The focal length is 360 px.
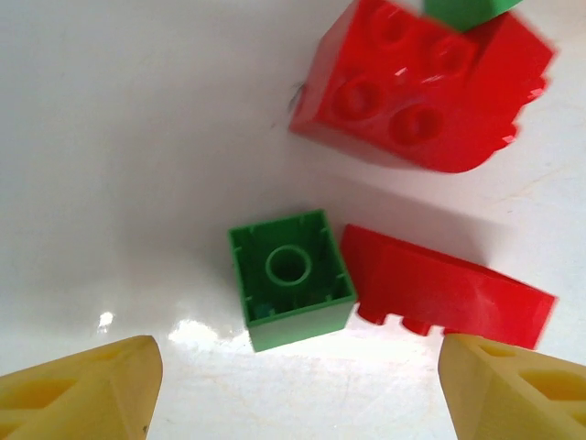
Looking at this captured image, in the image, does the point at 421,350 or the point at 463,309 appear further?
the point at 421,350

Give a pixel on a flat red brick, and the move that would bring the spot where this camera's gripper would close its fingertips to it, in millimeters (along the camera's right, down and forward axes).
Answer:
(449,293), offset (45, -13, 15)

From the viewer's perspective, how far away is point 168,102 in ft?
0.362

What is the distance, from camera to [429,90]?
8.9 cm

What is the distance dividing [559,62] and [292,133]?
10.7cm

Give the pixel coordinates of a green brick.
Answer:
[291, 280]

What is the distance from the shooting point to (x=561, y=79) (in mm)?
136

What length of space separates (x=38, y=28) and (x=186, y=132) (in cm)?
4.8

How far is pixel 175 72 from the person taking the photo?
0.359ft

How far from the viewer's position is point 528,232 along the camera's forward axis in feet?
0.474

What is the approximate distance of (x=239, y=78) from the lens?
0.113 meters

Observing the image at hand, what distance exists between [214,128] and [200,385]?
90 mm

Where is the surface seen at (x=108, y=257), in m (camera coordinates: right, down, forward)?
(-0.059, 0.012, 0.115)

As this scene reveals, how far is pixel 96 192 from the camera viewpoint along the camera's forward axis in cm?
11.1

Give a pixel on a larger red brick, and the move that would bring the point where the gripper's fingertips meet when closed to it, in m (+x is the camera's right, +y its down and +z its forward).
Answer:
(422, 87), offset (0.030, -0.068, -0.005)

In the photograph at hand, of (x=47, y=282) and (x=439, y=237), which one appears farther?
(x=439, y=237)

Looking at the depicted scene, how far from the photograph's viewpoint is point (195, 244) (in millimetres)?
119

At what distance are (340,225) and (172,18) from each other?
0.276 ft

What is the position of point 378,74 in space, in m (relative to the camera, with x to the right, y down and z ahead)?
(0.020, -0.035, 0.086)
